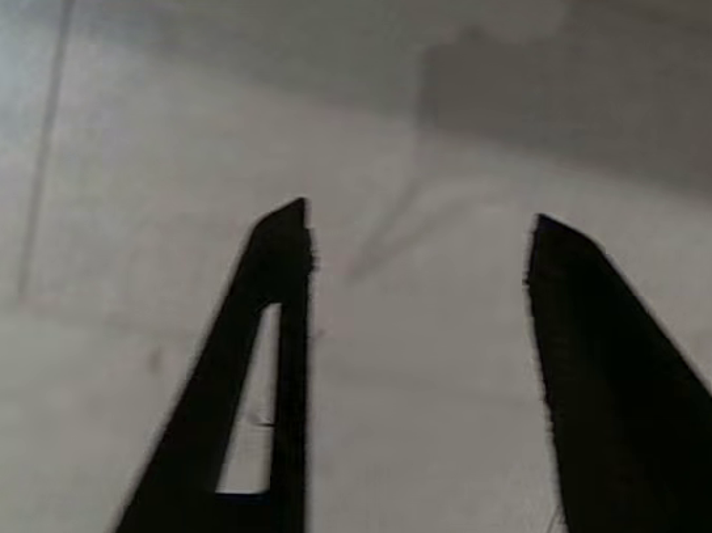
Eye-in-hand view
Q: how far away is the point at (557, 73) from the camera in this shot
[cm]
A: I'd estimate 38.4 cm.
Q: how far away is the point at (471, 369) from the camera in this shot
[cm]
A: I'd estimate 42.6 cm.
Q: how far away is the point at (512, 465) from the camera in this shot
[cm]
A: I'd estimate 44.7 cm.
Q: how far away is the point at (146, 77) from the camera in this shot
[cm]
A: I'd estimate 36.2 cm.
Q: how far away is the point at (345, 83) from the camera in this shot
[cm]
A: I'd estimate 37.4 cm.
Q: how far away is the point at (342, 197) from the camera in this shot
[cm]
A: I'd estimate 39.0 cm.
